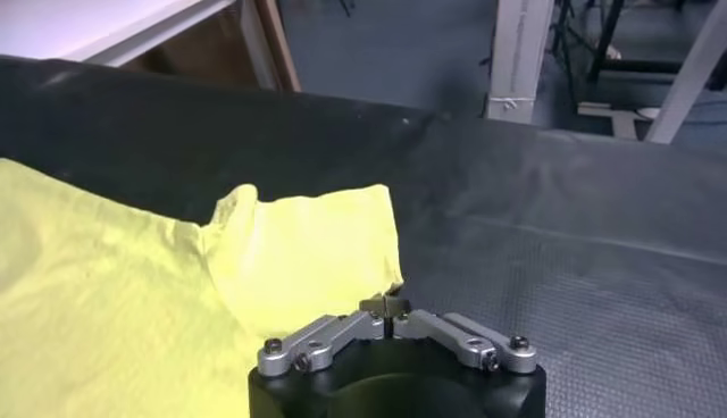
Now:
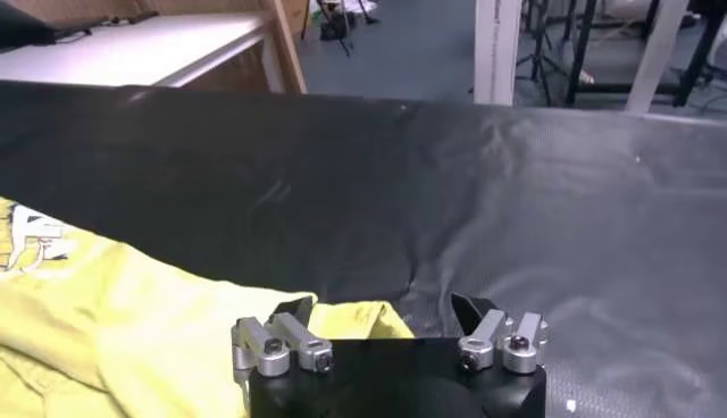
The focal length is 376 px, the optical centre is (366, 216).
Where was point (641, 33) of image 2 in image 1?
[675, 1]
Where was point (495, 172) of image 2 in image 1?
[549, 261]
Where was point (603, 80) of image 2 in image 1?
[632, 56]
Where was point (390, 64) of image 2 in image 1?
[394, 28]
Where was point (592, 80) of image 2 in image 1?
[619, 55]
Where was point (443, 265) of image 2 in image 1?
out of view
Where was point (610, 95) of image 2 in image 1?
[639, 75]
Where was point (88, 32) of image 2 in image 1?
out of view
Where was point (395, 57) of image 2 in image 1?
[401, 20]
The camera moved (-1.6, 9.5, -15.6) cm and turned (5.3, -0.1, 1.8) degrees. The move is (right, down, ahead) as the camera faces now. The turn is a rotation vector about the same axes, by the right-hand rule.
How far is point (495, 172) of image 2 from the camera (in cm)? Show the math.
In image 1: (549, 261)
Lens distortion: small
Without the rotation = (549, 261) rotated by (-5.3, 0.1, -1.8) degrees = (554, 291)
Disparity in y = 291 - 172 = 119 px
Pixels from centre = 291 - 216 = 75 px
Depth = (focal length * move down - pixels from centre * move ahead) / disparity = (376 * 9.5 - 75 * (-15.6)) / 119 = (3572 - (-1170)) / 119 = 4742 / 119 = 39.8 cm
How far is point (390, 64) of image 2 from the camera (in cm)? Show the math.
In image 1: (394, 28)
Lens distortion: small
Without the rotation = (394, 28) rotated by (-5.3, 0.1, -1.8) degrees = (388, 69)
Disparity in y = 69 - 64 = 5 px, too small to triangulate
Depth by eye ≈ 293.1 cm
